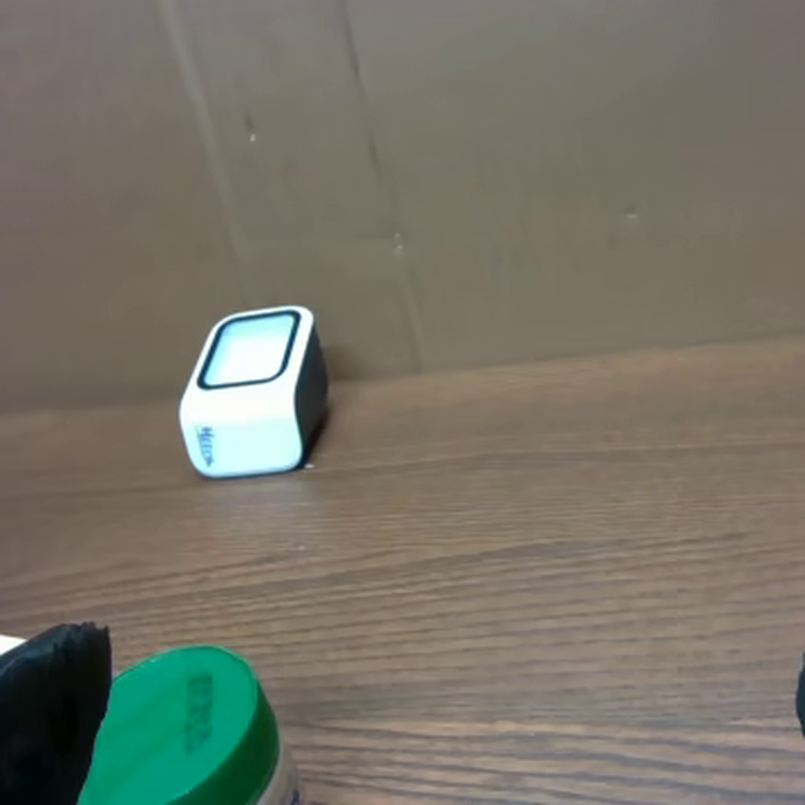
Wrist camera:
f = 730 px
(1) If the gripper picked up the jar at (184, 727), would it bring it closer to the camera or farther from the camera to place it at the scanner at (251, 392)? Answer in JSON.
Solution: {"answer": "farther"}
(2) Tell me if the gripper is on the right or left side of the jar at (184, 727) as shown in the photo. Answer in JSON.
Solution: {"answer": "right"}
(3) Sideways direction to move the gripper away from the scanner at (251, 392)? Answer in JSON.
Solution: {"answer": "right"}
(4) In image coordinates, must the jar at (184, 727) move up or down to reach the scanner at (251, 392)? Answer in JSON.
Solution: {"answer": "up"}
